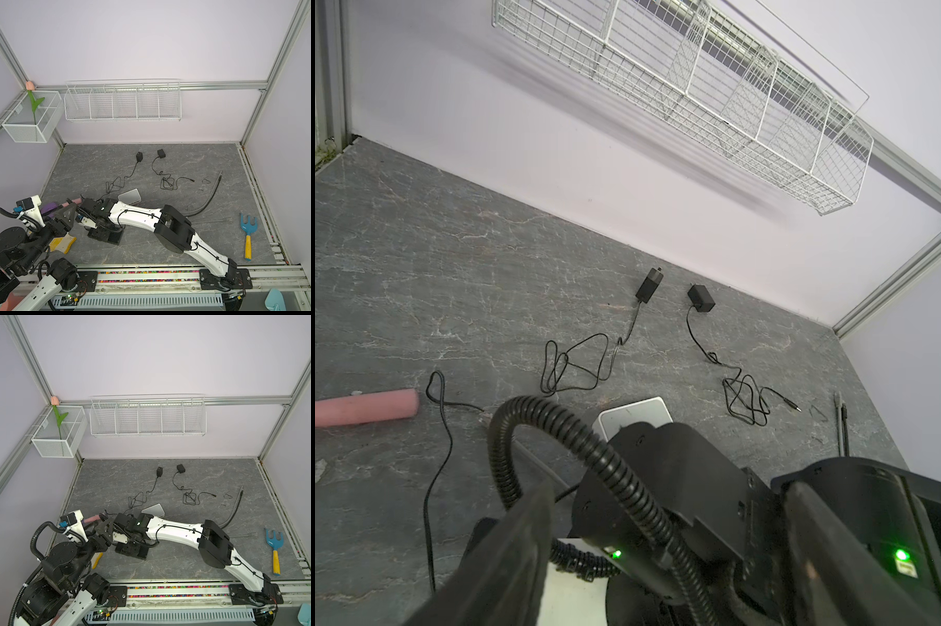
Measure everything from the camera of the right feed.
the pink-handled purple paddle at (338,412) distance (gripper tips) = 346 mm
